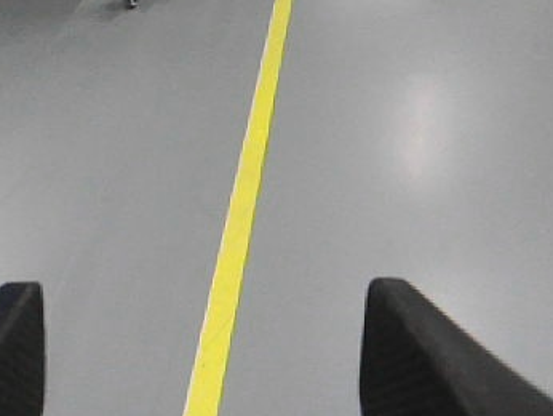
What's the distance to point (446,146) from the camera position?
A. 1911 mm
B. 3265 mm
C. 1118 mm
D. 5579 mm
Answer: A. 1911 mm
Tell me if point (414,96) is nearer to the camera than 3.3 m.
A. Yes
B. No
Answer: A. Yes
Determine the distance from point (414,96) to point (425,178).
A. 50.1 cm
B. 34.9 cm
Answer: B. 34.9 cm
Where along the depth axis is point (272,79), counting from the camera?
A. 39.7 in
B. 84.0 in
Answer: B. 84.0 in
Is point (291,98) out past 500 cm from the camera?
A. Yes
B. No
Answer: B. No
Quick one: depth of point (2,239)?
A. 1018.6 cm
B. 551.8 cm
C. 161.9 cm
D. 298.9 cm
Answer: C. 161.9 cm
